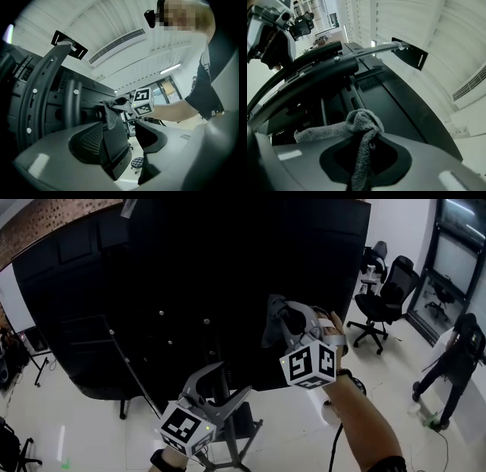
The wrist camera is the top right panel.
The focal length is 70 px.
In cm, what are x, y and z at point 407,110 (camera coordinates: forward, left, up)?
(22.4, -13.6, -4.9)

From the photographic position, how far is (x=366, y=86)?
288mm

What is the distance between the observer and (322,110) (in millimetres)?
144

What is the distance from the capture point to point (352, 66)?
167mm

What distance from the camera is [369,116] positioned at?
0.332 ft

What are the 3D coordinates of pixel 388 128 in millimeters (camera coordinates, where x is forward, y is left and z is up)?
(190, -59, -90)

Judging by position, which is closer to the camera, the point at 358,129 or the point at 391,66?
the point at 358,129

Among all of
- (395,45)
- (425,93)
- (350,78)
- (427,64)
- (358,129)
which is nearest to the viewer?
(358,129)

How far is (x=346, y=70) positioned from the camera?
0.544 ft

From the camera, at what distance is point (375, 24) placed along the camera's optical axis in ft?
5.755

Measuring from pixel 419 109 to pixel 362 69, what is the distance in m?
0.308

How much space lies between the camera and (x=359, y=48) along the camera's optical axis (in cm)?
55.6

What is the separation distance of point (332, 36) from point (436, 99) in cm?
658.7

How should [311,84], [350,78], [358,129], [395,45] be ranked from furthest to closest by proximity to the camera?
[395,45] > [350,78] > [311,84] > [358,129]

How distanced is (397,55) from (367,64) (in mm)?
234

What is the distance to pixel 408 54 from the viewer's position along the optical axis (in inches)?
13.47

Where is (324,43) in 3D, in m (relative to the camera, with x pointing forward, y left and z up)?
(4.332, 3.155, 3.825)

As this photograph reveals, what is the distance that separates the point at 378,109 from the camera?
227 mm

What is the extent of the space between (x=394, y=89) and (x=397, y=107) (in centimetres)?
7.8

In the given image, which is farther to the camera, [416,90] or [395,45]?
[416,90]

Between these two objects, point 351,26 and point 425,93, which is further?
point 351,26

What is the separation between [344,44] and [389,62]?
1845 mm

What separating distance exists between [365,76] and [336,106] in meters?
0.168
